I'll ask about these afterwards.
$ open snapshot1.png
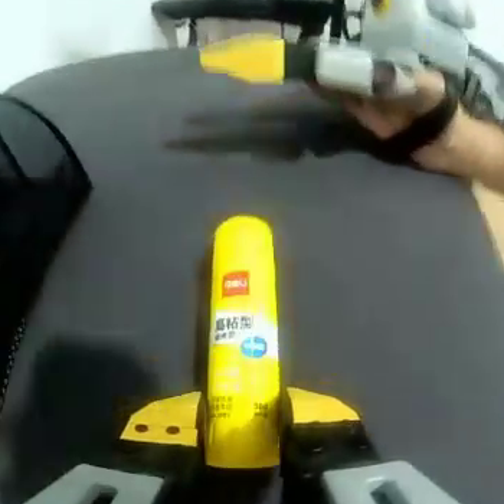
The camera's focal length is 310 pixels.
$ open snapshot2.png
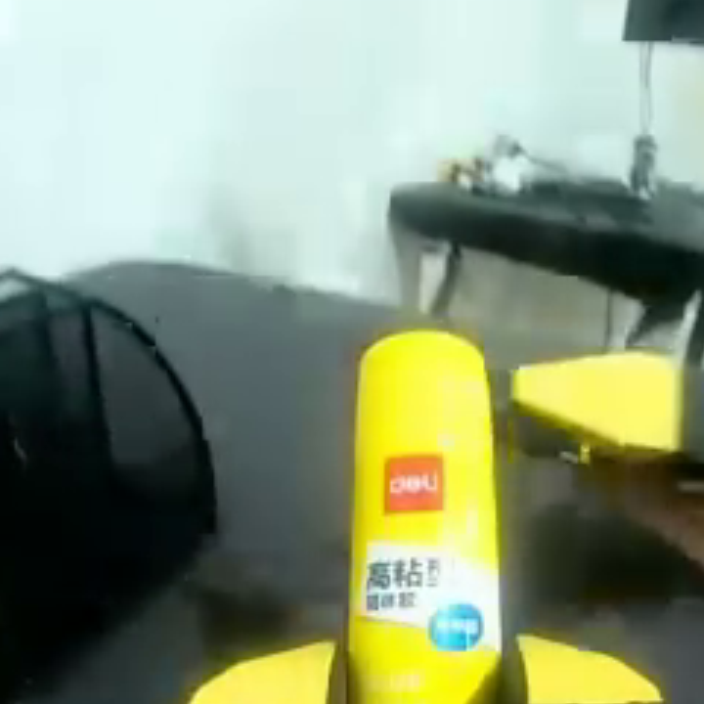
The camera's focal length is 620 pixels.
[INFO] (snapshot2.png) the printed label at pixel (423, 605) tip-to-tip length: 0.026 metres
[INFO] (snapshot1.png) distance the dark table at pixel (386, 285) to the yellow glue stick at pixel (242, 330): 0.092 metres
